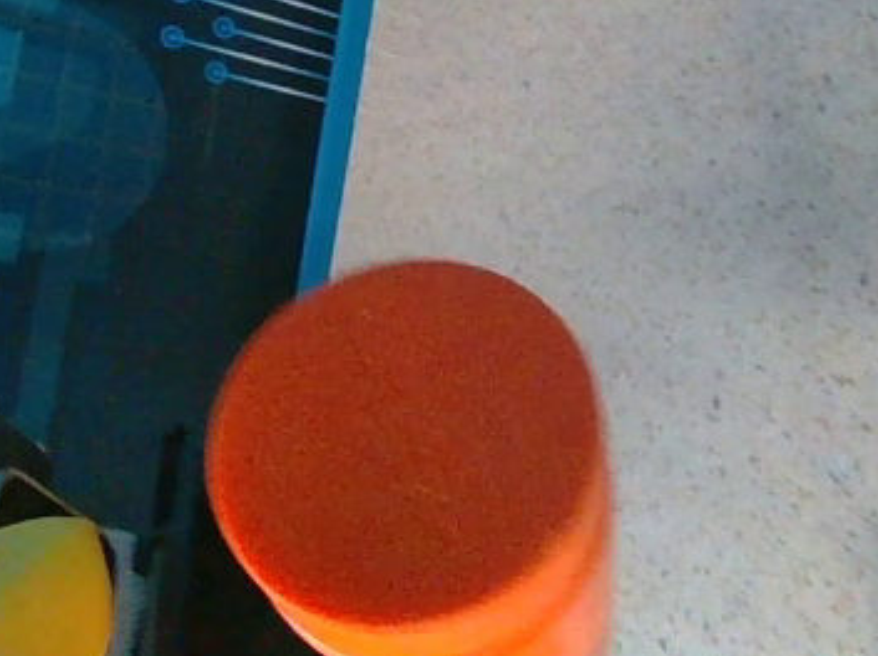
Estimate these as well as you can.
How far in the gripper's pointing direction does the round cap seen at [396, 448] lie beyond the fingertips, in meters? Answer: 0.027 m
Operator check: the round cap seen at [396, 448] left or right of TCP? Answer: left
